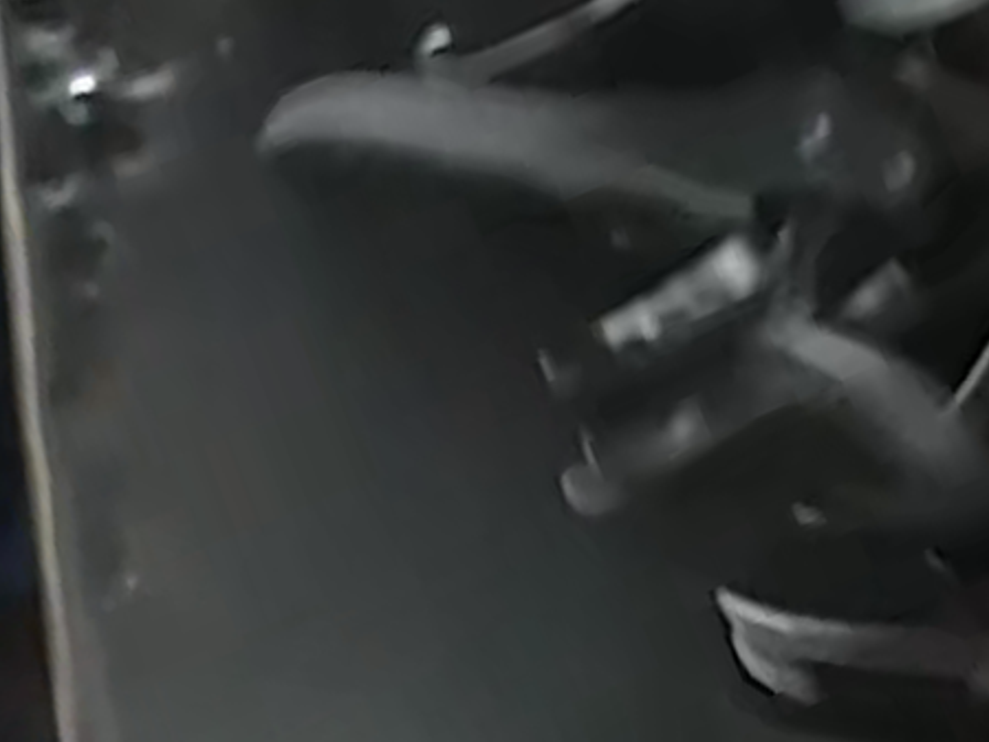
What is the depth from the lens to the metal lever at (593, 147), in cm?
31.7
